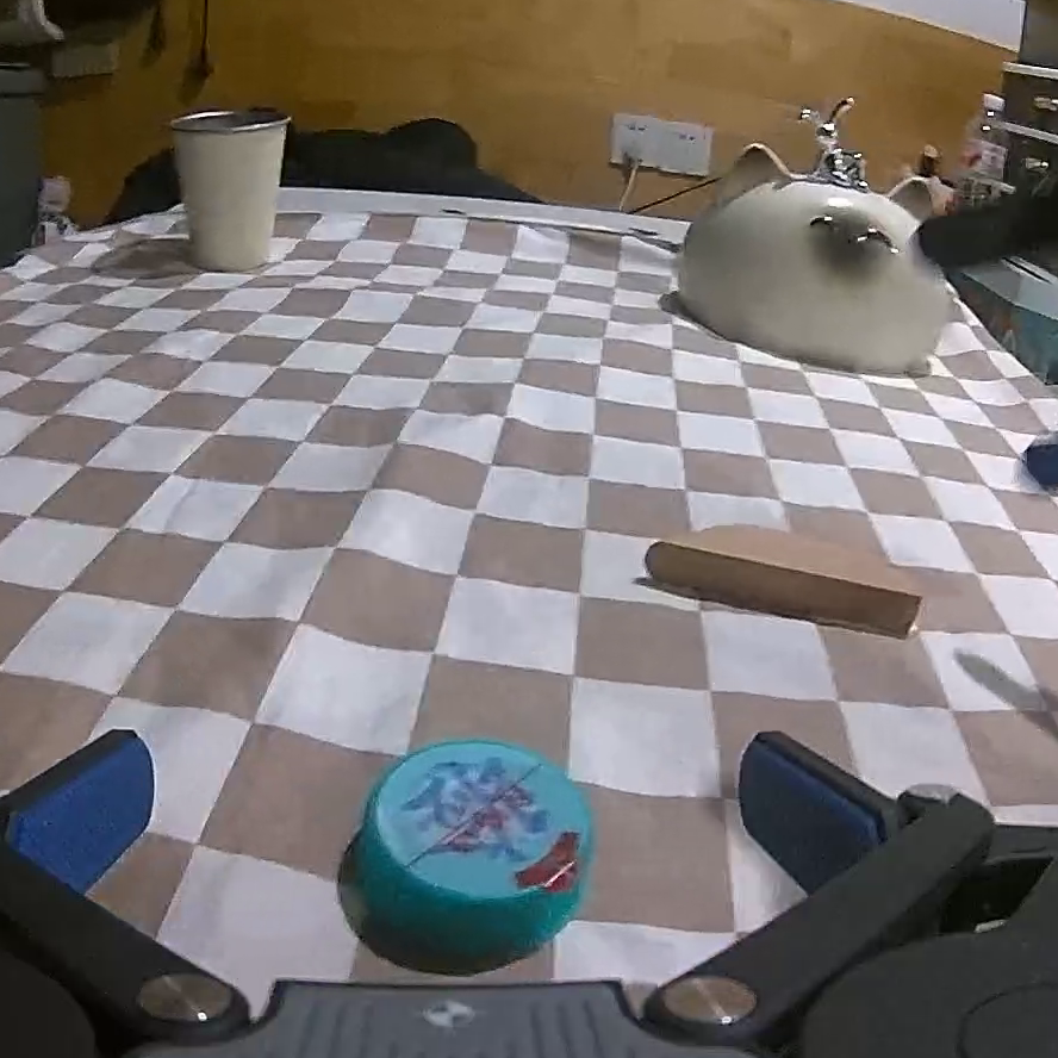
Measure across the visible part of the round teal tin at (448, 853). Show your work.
True size ~ 4.7 cm
Opposite edges: (352, 840), (588, 874)
Size in the image = sqrt((588 - 352)**2 + (874 - 840)**2) = 238 px
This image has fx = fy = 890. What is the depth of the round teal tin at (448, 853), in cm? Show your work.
Distance = focal length * true size / size in the image = 890 * 4.7 / 238 = 17.6 cm
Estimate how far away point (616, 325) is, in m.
0.50
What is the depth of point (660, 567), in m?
0.28
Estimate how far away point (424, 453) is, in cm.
34.8
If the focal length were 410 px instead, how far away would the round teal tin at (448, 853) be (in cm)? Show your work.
Distance = focal length * true size / size in the image = 410 * 4.7 / 238 = 8.1 cm
